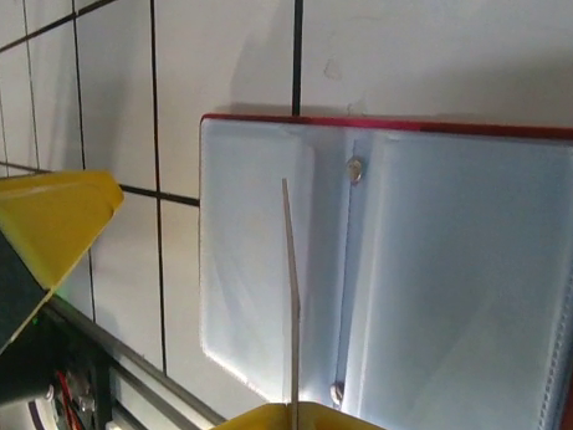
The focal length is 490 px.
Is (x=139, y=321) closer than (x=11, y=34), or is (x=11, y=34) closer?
(x=139, y=321)

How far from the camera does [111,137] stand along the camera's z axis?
28.3 cm

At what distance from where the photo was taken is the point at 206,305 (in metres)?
0.20

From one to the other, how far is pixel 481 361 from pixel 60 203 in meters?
0.14

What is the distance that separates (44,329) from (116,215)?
0.15 meters

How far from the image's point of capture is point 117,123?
10.79 inches

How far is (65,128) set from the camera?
0.34 m

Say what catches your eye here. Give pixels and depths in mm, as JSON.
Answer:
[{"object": "open holder", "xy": [467, 271], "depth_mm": 120}]

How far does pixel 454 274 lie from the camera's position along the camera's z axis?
122 millimetres

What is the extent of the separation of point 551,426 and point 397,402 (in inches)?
1.63

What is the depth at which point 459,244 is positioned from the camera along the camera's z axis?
0.397 feet

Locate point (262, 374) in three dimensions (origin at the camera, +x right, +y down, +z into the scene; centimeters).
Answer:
(-0.9, 5.8, 17.4)

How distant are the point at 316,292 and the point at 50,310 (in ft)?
1.03

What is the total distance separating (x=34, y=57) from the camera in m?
0.37

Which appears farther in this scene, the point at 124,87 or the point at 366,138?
the point at 124,87

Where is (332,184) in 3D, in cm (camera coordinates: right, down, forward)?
(1.4, -0.9, 14.9)

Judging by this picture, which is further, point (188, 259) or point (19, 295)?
point (188, 259)

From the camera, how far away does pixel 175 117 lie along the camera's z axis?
0.750 feet
